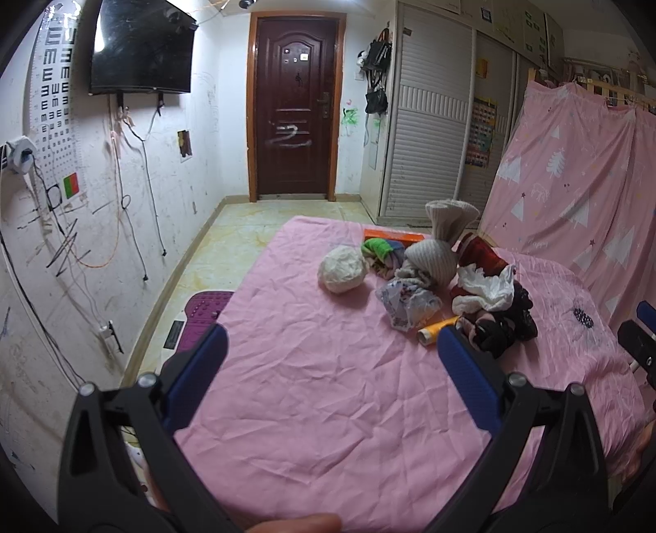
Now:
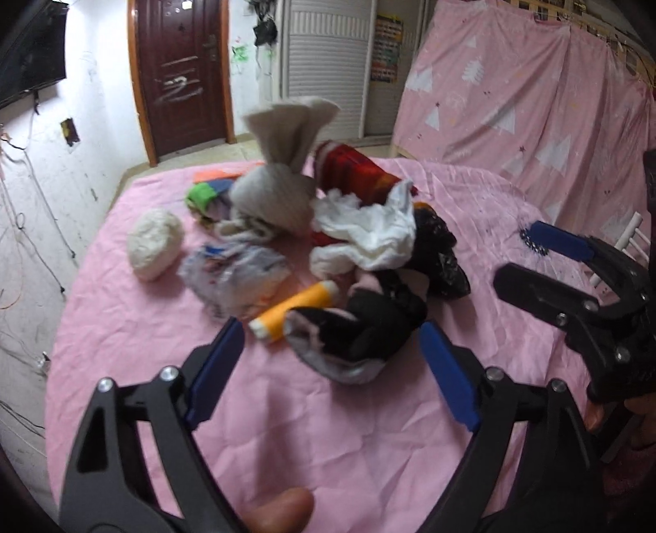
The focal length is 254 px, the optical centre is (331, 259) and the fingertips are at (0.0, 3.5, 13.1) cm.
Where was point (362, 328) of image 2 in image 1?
[487, 336]
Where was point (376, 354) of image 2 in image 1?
[493, 351]
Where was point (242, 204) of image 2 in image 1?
[417, 260]
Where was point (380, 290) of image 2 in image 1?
[495, 321]
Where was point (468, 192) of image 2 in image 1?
[541, 279]
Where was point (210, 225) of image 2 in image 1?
[381, 268]
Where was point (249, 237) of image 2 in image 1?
[418, 282]
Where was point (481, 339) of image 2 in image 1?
[540, 367]
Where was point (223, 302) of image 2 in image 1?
[408, 315]
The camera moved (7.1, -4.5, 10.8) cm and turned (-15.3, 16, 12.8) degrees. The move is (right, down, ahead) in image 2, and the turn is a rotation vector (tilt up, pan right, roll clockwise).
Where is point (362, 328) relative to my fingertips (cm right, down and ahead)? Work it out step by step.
Same point in image 1: (487, 336)
Lens distortion: too large to triangulate
Depth ≈ 11.5 cm
Right of the camera = (x − centre x) × depth ÷ focal length = (362 − 331) × 11.5 ÷ 254 = 1.4 cm
Down from the camera = (y − centre y) × depth ÷ focal length = (328 − 259) × 11.5 ÷ 254 = 3.1 cm
From the fingertips = (right, down, depth) − fingertips = (1.4, 3.1, 11.5) − (0.0, 3.5, 13.1) = (1.4, -0.4, -1.6) cm
Between the fingers? yes
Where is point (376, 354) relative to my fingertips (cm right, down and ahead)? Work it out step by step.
Same point in image 1: (493, 351)
Lens distortion: too large to triangulate
Depth ≈ 11.5 cm
Right of the camera ≈ 2.2 cm
Down from the camera ≈ 4.6 cm
From the fingertips = (right, down, depth) − fingertips = (2.2, 4.6, 11.5) − (0.0, 3.5, 13.1) = (2.2, 1.1, -1.6) cm
Between the fingers? maybe
